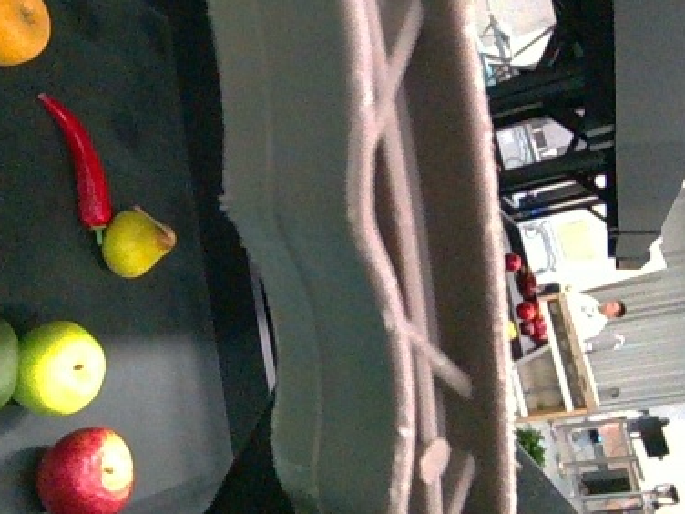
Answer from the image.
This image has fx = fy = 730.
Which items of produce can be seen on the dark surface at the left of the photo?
Orange citrus fruit, chilli, yellow-green pear-shaped fruit, apples, part of a green item
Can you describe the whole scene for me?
The view appears turned on its side, with fruit and vegetables spread over a dark surface at the left. A large, pale, ribbed object fills the middle, close to the camera. Beyond it is a bright room with a person in white, dark framework and more red produce.
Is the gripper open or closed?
It can't be told for certain from this view, as the large pale part across the middle doesn't clearly show its jaws.
Distance of the point at (28, 494) from the lens in m? Number only.
0.612
What's the camera's distance to the glossy red chilli pepper seen at (84, 164) in m? Number only.
0.735
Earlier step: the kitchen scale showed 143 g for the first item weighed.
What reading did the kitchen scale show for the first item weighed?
143 g
